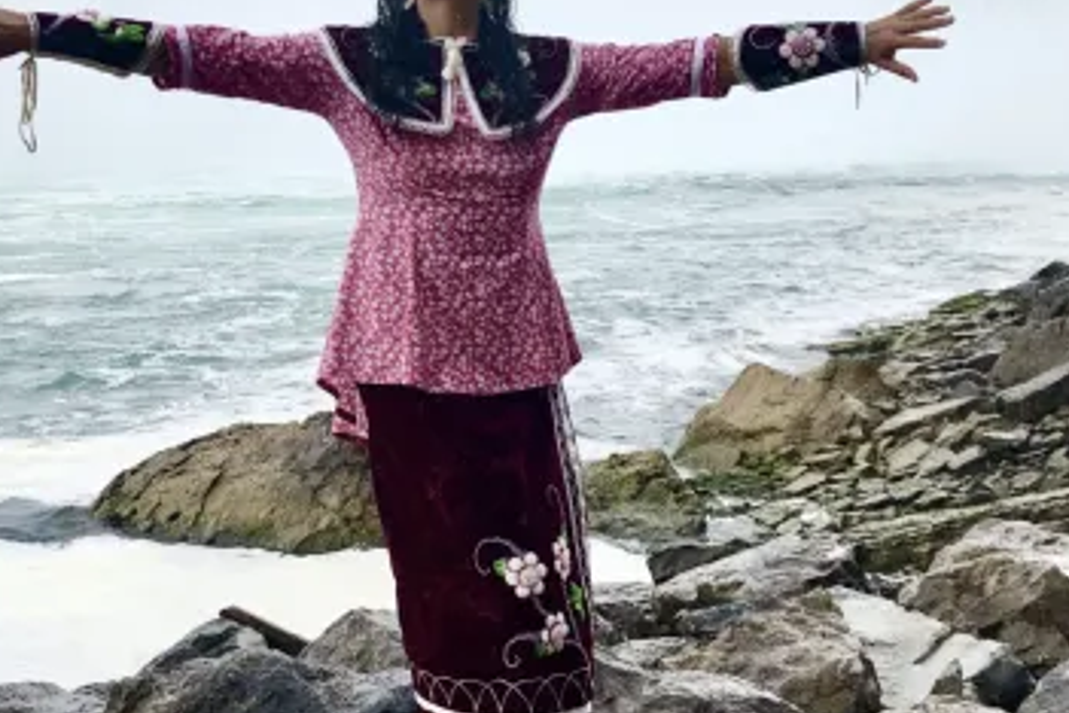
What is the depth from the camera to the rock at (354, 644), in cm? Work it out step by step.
Opposite edges: (302, 652), (404, 652)
Real span across the view ≈ 34.0 cm
Span in the image = 404 - 302 = 102 px
Focal length ≈ 1720 px
Distance from the camera = focal length * real span / span in the image = 1720 * 34.0 / 102 = 573.3 cm
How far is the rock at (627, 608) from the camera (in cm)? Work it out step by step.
Opposite edges: (594, 610), (657, 610)
Real span across the view ≈ 23.9 cm
Span in the image = 657 - 594 = 63 px
Distance from the camera = focal length * real span / span in the image = 1720 * 23.9 / 63 = 652.5 cm
